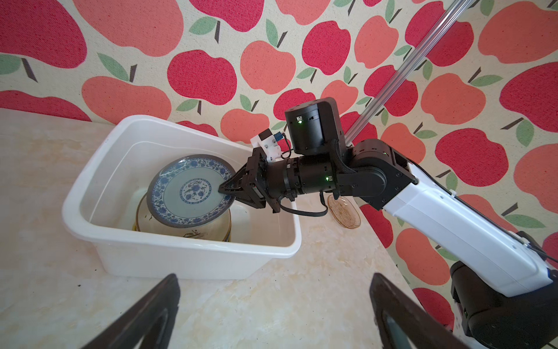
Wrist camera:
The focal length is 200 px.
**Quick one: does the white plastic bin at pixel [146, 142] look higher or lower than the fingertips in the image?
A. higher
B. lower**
A.

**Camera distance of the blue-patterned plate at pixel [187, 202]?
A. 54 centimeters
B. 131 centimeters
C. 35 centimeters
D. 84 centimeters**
C.

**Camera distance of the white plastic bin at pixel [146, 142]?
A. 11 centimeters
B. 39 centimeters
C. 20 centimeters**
B.

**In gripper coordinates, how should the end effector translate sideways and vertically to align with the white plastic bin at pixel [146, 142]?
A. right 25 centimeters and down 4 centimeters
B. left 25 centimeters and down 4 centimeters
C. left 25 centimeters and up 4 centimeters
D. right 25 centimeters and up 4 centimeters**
B.

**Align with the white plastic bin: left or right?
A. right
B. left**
B.

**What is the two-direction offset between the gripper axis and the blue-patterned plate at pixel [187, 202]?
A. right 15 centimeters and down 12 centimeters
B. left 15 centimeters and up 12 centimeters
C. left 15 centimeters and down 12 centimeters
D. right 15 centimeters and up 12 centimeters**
C.

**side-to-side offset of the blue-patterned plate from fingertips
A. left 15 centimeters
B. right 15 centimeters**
A.

